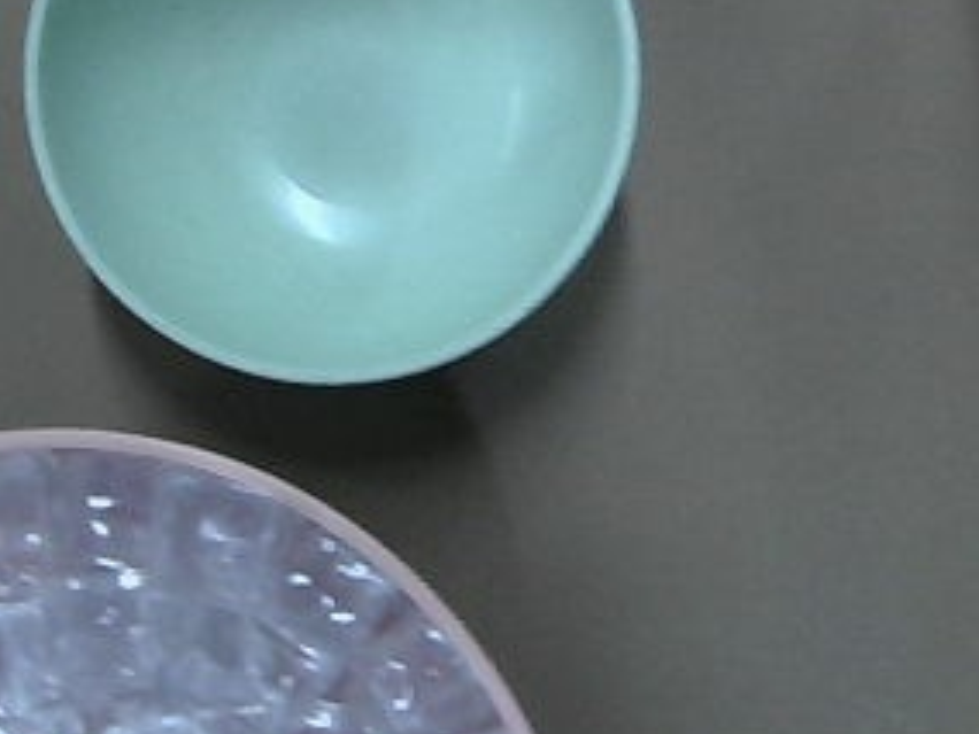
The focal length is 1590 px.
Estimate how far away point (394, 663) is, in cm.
32.6
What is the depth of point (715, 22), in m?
0.400
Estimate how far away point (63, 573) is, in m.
0.331
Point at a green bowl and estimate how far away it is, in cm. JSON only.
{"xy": [336, 29], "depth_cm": 40.2}
